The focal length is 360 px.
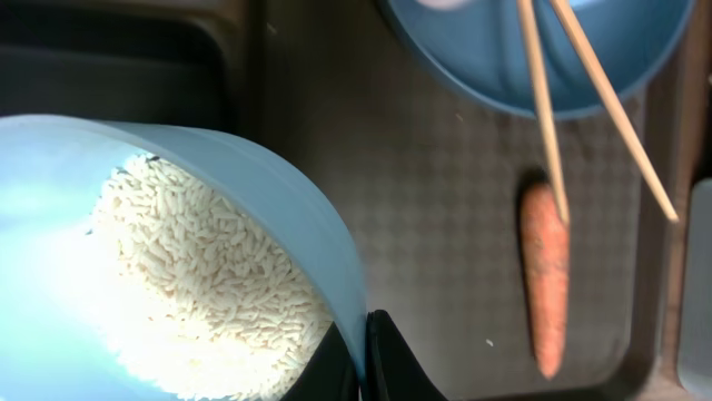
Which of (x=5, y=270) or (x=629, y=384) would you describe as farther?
(x=629, y=384)

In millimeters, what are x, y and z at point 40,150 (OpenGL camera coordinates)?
(-85, 13, -96)

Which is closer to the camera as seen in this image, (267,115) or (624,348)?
(267,115)

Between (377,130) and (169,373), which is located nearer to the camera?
(169,373)

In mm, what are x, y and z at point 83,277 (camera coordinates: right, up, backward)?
(-89, -25, -116)

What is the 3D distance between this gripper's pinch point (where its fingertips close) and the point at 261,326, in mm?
36

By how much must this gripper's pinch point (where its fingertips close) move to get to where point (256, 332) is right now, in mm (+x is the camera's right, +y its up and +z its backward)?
(-32, -8, -20)

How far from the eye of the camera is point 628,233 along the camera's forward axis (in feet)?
0.874

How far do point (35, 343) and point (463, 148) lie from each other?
223 millimetres

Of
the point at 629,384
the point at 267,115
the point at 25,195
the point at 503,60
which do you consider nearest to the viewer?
the point at 25,195

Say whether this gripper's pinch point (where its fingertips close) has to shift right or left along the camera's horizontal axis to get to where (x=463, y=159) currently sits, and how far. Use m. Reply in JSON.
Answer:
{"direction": "right", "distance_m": 0.069}

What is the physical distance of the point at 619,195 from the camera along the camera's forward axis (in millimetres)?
263

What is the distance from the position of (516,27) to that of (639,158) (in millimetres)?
113

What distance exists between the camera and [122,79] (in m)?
0.193

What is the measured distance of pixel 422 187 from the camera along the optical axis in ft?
0.759

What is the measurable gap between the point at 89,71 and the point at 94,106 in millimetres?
18

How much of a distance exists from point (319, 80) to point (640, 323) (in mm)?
294

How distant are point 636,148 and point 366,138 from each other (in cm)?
14.6

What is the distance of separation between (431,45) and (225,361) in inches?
7.93

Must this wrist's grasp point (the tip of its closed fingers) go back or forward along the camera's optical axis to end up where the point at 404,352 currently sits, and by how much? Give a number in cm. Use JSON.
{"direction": "back", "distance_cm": 2.6}

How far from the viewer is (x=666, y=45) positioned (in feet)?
0.679

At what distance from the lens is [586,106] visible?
19.8 centimetres

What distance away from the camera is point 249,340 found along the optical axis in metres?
0.116

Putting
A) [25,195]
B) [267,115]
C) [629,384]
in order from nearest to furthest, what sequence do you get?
[25,195] → [267,115] → [629,384]

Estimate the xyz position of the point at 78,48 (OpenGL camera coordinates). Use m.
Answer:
(-0.147, 0.080, -0.187)

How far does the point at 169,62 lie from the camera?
7.75 inches

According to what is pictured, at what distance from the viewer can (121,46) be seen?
191 millimetres
